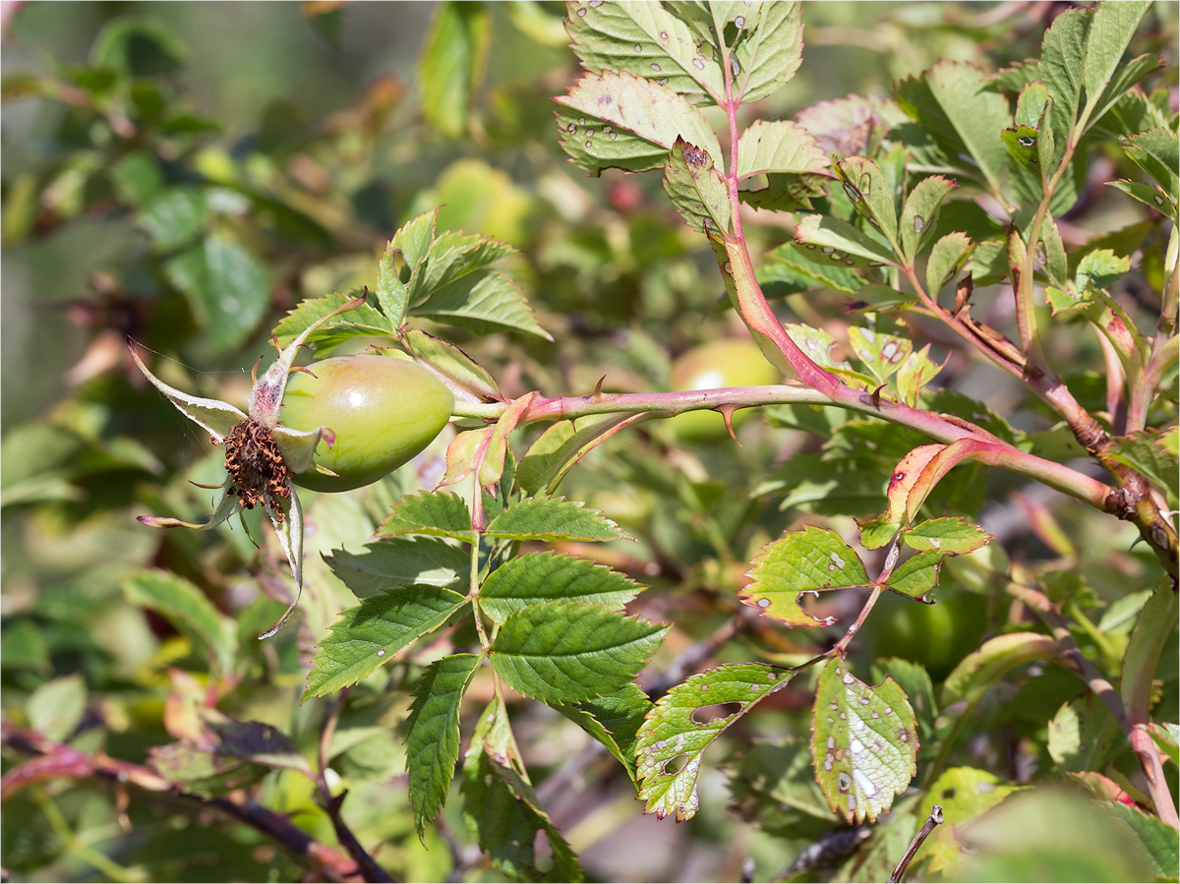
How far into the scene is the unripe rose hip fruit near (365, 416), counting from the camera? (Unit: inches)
5.0
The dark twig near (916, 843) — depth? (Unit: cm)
12.4
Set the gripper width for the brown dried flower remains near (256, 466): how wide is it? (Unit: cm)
0.6
